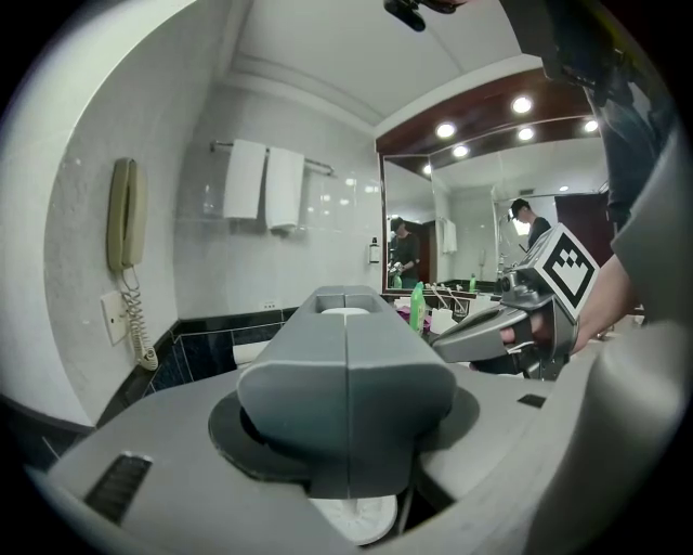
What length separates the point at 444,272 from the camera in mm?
1055

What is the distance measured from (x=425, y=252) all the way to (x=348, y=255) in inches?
22.52

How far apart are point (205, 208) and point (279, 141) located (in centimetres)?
50.4

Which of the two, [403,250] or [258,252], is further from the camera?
[403,250]

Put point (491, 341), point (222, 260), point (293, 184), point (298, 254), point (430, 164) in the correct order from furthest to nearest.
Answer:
point (430, 164) > point (298, 254) > point (293, 184) > point (222, 260) > point (491, 341)

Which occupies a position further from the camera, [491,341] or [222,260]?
[222,260]

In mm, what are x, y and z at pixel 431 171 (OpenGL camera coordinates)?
(655, 784, -1032)

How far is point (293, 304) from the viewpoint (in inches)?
30.83

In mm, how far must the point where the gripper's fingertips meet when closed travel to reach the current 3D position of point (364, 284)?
939

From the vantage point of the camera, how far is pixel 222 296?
1.946ft

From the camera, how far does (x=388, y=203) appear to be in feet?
3.679

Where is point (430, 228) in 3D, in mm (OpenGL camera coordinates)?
(616, 342, -1076)

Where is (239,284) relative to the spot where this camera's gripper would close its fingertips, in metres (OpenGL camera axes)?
(-0.457, 0.015, -0.524)

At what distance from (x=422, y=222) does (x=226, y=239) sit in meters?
1.189

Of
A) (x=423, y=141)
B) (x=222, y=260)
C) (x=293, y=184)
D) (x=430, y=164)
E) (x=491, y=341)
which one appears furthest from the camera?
(x=430, y=164)

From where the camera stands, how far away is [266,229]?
0.688m

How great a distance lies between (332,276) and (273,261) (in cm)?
33.1

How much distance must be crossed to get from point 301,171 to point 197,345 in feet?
2.960

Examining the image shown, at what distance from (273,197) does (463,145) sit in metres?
1.284

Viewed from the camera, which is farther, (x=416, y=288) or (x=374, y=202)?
(x=374, y=202)

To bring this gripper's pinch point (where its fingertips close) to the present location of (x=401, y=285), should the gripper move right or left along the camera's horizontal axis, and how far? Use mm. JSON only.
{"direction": "right", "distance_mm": 396}

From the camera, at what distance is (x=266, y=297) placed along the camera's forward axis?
2.312 feet

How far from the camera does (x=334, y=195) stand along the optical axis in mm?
881

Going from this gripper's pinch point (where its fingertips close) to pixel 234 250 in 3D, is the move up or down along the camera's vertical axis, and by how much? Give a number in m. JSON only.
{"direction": "up", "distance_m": 0.158}

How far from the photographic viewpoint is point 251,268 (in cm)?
66.0

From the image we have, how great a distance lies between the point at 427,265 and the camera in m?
1.093

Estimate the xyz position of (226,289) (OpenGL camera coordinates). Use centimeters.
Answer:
(-49.5, -6.0, -60.3)
